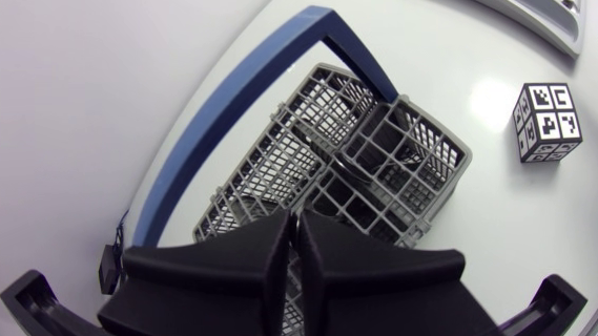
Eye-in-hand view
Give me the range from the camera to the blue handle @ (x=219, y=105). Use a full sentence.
The camera is separated from the blue handle @ (x=219, y=105) by 84 mm.

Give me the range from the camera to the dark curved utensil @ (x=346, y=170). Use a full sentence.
The camera is separated from the dark curved utensil @ (x=346, y=170) by 152 mm.

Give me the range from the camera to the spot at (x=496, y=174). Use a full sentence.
The camera is separated from the spot at (x=496, y=174) by 184 mm.

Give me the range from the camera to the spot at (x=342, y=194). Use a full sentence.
The camera is separated from the spot at (x=342, y=194) by 159 mm.

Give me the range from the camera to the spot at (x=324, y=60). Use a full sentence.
The camera is separated from the spot at (x=324, y=60) by 353 mm.

